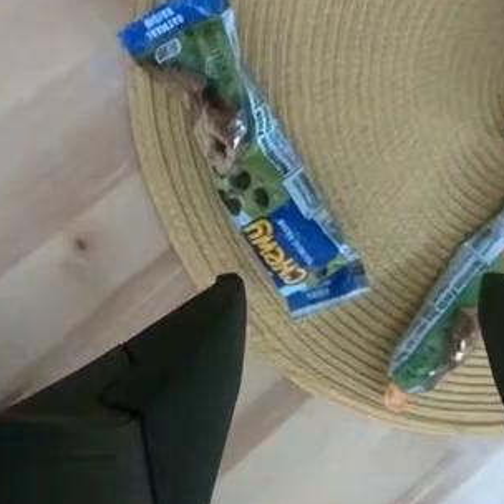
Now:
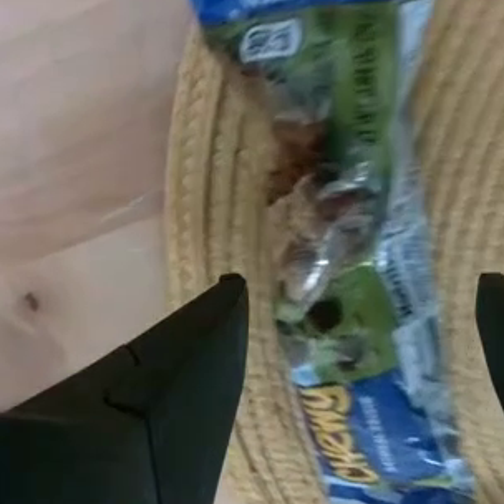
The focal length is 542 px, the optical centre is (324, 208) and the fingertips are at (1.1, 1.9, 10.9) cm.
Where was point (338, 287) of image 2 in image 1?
[244, 165]
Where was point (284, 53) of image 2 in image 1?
[176, 53]
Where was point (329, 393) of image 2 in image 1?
[259, 224]
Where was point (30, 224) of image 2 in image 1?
[68, 198]
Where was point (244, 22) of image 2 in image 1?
[153, 46]
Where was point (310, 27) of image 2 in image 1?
[184, 38]
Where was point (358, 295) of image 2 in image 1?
[256, 167]
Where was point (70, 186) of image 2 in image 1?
[85, 167]
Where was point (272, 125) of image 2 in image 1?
[183, 89]
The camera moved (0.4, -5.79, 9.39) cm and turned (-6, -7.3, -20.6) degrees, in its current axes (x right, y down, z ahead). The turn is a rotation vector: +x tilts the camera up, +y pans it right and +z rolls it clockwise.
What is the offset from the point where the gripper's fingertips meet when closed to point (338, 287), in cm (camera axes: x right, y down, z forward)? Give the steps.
In image 1: (244, 165)
Lens distortion: small
With the camera's turn undone = (244, 165) rotated by (6, 7.3, 20.6) degrees = (342, 96)
Disparity in y = 96 - 287 = -191 px
Pixels from centre = 96 - 208 = -112 px
Depth = (focal length * move down - pixels from centre * move ahead) / disparity = (542 * (-5.79) - (-112) * 9.39) / (-191) = (-3138.18 - (-1051.68)) / (-191) = -2086.5 / (-191) = 10.9 cm
Right of the camera = (x - centre x) * depth / focal length = (338 - 324) * 10.9 / 542 = 0.3 cm
Down from the camera = (y - centre y) * depth / focal length = (287 - 208) * 10.9 / 542 = 1.6 cm
Offset = (right, down, depth) - fingertips = (0.3, 1.6, 10.9) - (1.1, 1.9, 10.9) = (-0.8, -0.3, 0.0) cm
Would closing now pinch that exact spot? yes
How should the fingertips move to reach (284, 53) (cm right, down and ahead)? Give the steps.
In image 1: (176, 53)
Lens distortion: small
With the camera's turn undone = (176, 53) rotated by (6, 7.3, 20.6) degrees = (317, -37)
Disparity in y = -37 - 53 = -90 px
Pixels from centre = -37 - 208 = -245 px
Depth = (focal length * move down - pixels from centre * move ahead) / disparity = (542 * (-5.79) - (-245) * 9.39) / (-90) = (-3138.18 - (-2300.55)) / (-90) = -837.63 / (-90) = 9.3 cm
Right of the camera = (x - centre x) * depth / focal length = (284 - 324) * 9.3 / 542 = -0.7 cm
Down from the camera = (y - centre y) * depth / focal length = (53 - 208) * 9.3 / 542 = -2.7 cm
Offset = (right, down, depth) - fingertips = (-0.7, -2.7, 9.3) - (1.1, 1.9, 10.9) = (-1.8, -4.6, -1.6) cm
Would closing now pinch that exact spot? no
